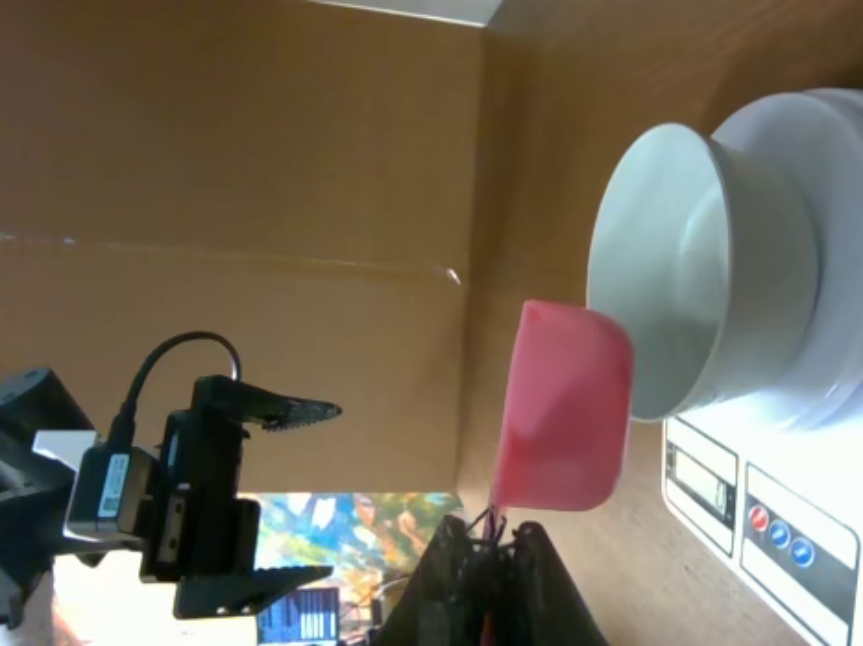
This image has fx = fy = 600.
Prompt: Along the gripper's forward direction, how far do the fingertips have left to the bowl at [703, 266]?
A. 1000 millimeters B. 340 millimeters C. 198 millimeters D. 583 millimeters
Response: C

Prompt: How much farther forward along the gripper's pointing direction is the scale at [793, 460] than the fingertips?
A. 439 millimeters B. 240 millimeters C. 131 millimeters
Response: C

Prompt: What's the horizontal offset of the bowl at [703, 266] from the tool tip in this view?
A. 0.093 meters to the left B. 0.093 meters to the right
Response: B

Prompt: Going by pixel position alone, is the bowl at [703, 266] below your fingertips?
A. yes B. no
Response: B

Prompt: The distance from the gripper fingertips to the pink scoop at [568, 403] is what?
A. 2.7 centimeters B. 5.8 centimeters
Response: A

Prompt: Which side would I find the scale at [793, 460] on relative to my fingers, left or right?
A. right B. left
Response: A

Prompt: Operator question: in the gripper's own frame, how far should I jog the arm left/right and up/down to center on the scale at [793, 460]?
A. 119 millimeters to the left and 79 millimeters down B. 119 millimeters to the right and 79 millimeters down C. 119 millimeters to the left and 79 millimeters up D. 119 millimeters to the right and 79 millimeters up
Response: B

